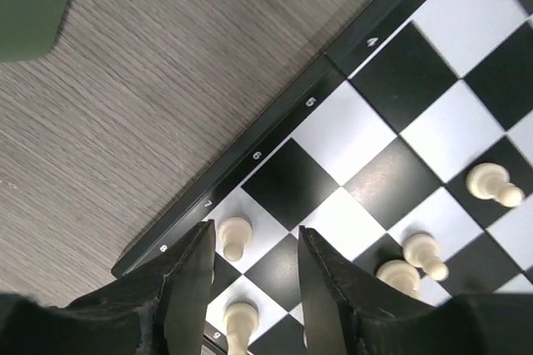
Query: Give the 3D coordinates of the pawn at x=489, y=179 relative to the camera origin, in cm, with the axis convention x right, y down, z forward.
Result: (9.4, -0.4, 15.8)
